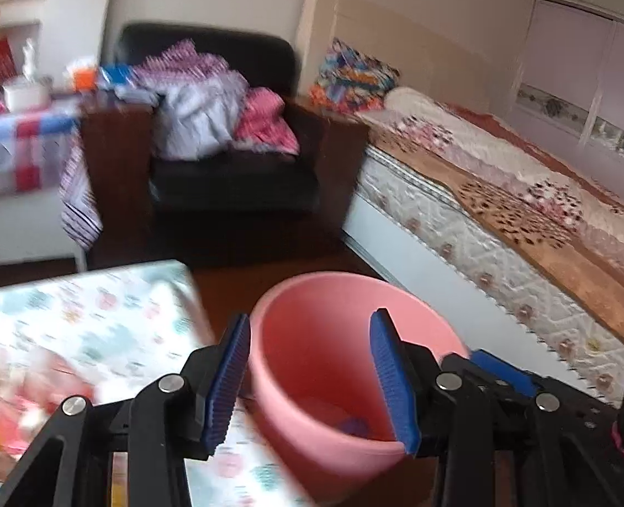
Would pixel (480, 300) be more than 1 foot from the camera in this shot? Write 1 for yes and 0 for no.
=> 1
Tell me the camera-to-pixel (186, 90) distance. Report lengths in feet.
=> 3
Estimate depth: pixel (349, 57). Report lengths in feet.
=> 5
